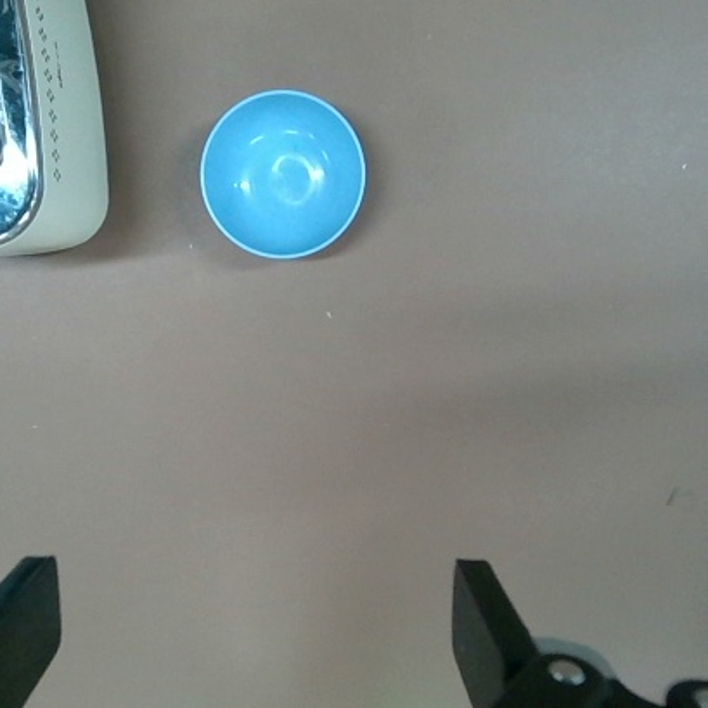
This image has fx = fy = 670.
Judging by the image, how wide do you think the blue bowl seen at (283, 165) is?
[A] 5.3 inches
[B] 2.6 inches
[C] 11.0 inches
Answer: A
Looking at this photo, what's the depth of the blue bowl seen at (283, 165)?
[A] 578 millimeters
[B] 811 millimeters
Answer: A
